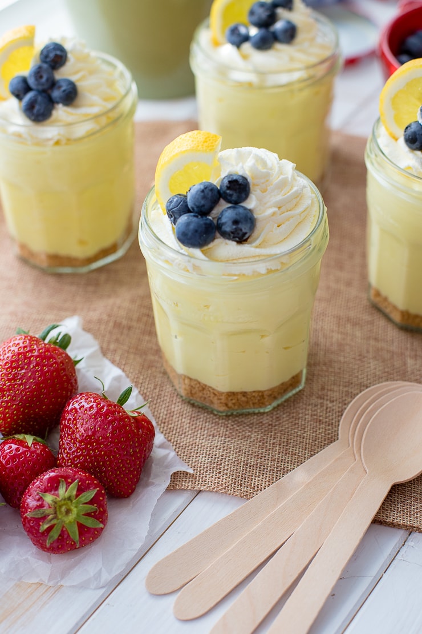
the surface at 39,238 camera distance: 22.6 inches
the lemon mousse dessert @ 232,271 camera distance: 17.0 inches
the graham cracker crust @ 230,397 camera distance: 19.2 inches
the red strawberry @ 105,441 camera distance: 17.2 inches
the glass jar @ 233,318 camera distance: 17.7 inches
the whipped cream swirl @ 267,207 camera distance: 17.3 inches
